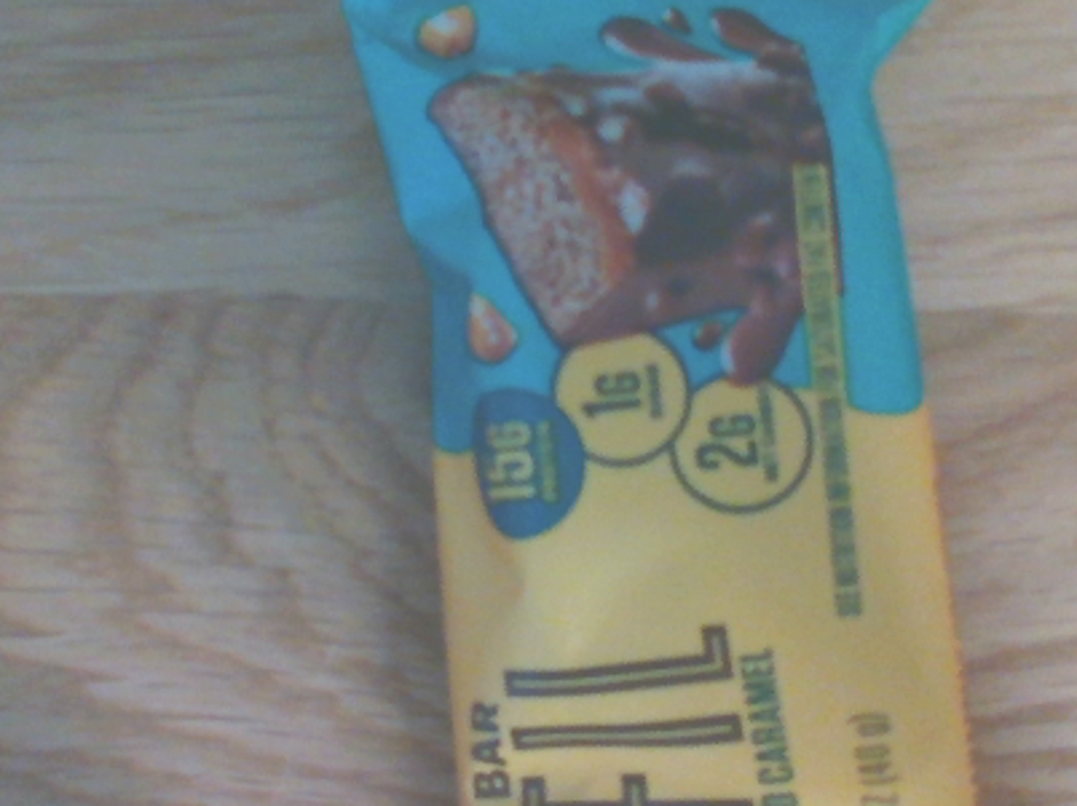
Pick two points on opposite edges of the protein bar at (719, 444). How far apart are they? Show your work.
True size ≈ 4.6 cm
Edges: (435, 455), (931, 436)
Apparent size = √((931 - 435)² + (455 - 436)²) = 496 px
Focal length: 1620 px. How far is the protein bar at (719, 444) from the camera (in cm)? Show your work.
Depth = focal length · true size / apparent size = 1620 · 4.6 / 496 = 15.0 cm
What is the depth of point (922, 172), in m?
0.167
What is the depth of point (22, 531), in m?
0.164
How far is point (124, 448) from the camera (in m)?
0.164
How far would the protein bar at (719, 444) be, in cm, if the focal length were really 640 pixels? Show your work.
Depth = focal length · true size / apparent size = 640 · 4.6 / 496 = 5.9 cm
